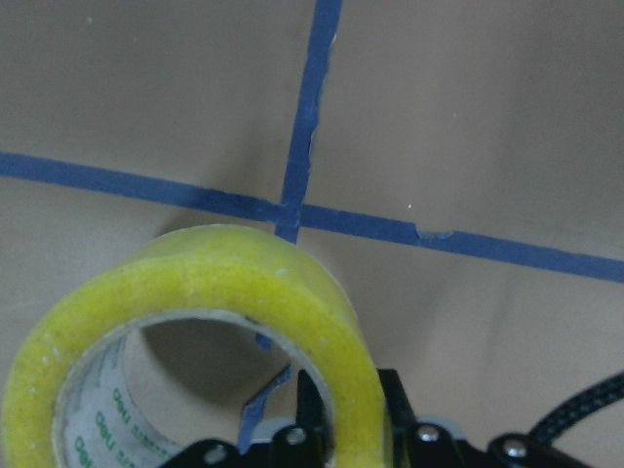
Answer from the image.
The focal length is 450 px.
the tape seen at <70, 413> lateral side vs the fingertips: left
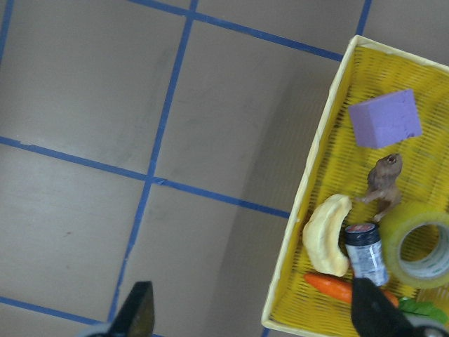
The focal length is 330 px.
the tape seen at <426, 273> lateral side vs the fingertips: right
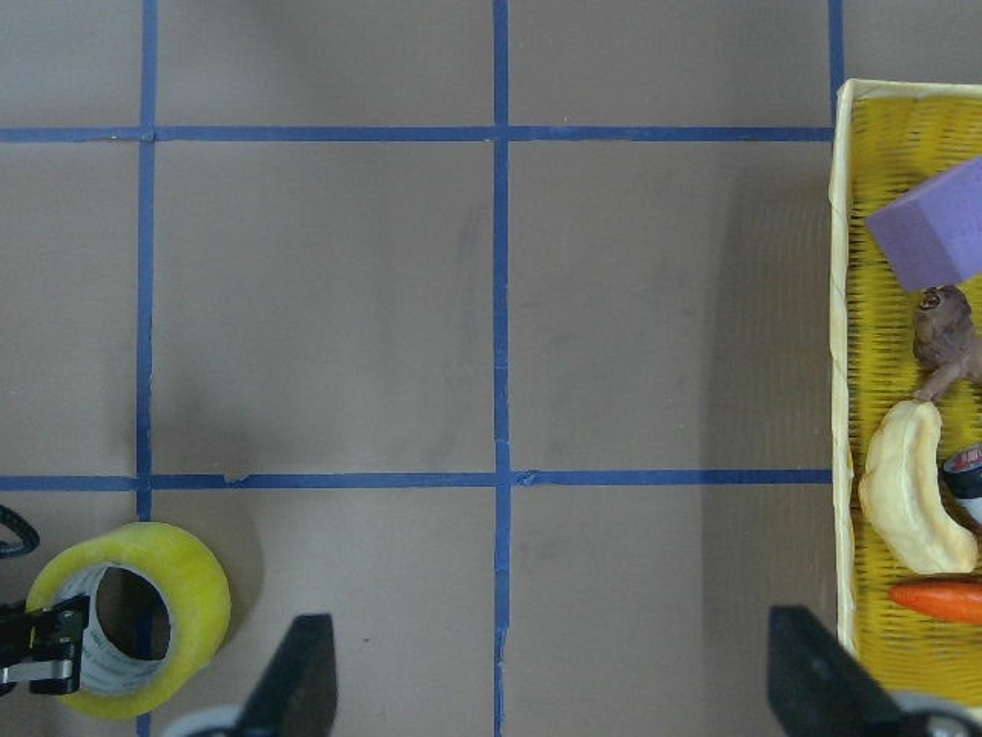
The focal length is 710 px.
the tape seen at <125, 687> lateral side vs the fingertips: left
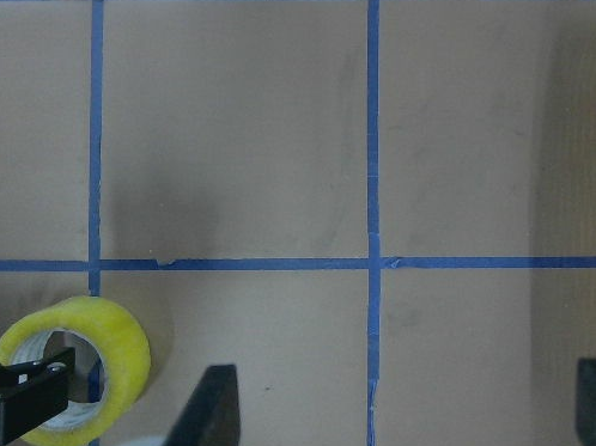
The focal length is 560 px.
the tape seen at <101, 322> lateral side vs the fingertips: left
